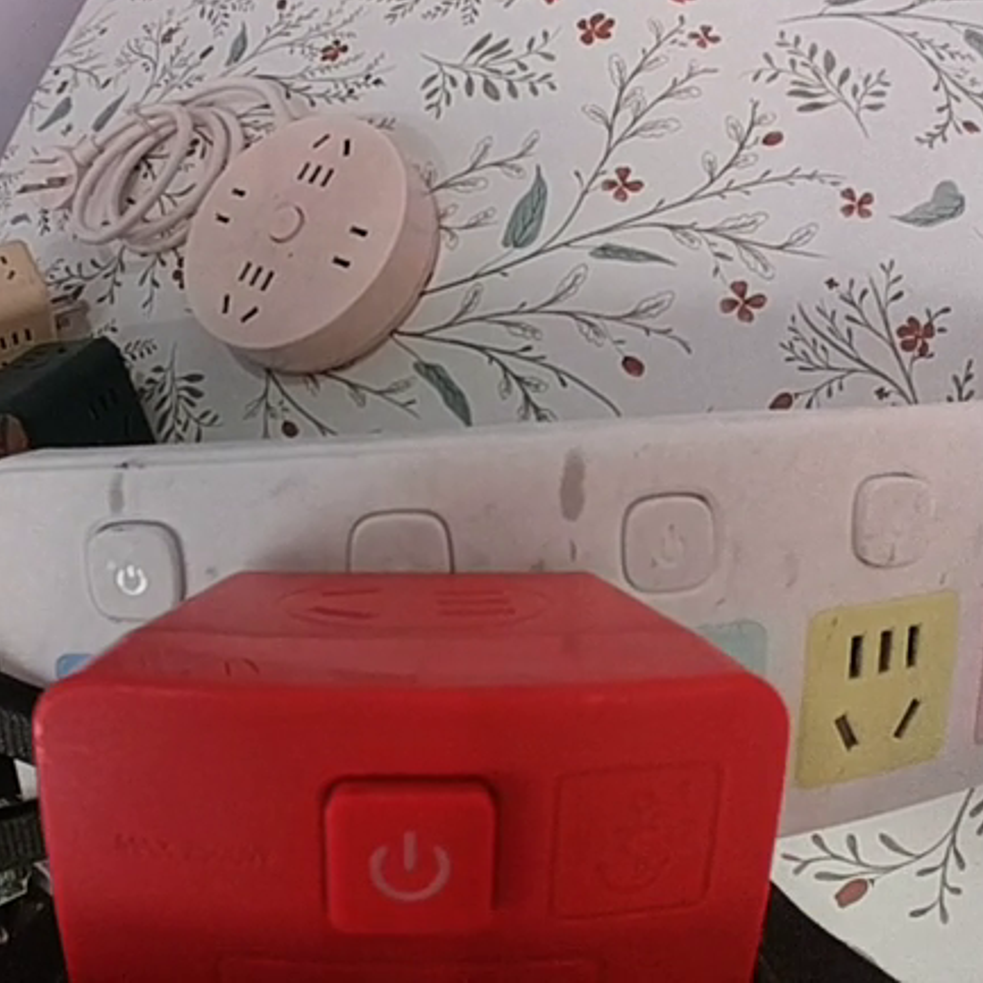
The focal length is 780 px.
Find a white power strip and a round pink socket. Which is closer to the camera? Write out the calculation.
White power strip: pixel (577, 509), depth ≈ 11.4 cm
Round pink socket: pixel (298, 234), depth ≈ 27.8 cm
Depths: 11.4 < 27.8
Answer: white power strip
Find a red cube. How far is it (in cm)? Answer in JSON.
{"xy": [418, 782], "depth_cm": 5.1}
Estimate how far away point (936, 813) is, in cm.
16.4
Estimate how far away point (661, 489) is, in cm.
11.4
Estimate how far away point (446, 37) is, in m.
0.313
